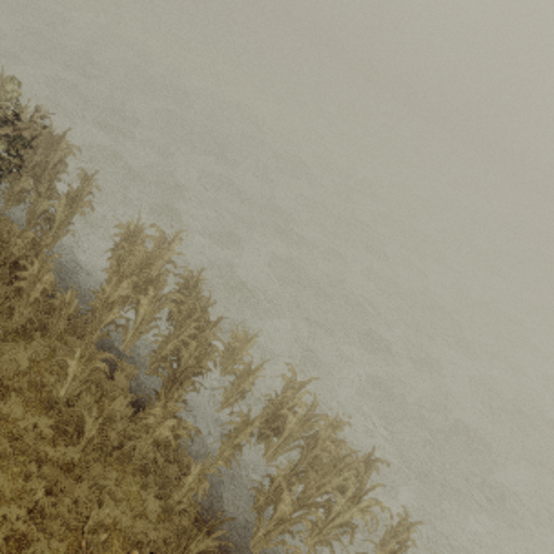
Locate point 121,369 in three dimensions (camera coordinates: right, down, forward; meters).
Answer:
(-3.04, 1.77, 11.01)

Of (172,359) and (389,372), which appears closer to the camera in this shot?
(172,359)

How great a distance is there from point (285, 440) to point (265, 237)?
983cm

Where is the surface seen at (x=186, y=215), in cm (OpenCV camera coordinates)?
(-292, -197, 1826)

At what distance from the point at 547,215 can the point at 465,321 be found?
3435 centimetres

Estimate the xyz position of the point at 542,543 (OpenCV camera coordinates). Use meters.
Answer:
(5.93, 6.14, 15.27)

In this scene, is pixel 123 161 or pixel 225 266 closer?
pixel 225 266

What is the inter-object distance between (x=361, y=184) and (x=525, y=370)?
499 inches

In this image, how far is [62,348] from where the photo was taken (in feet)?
33.7

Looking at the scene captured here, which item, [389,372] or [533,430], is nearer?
[389,372]

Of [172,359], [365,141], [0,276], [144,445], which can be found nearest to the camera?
[144,445]

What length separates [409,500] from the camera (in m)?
13.6

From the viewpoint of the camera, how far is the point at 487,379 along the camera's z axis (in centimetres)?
2099

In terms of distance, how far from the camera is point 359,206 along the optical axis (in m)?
28.7

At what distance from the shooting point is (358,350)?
17603 millimetres

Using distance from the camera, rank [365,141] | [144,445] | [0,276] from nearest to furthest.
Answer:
1. [144,445]
2. [0,276]
3. [365,141]

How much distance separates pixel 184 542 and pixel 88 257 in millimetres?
7574

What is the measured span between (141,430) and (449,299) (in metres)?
17.9

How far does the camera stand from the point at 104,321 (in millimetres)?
10907

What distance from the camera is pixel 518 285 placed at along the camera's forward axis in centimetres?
3234
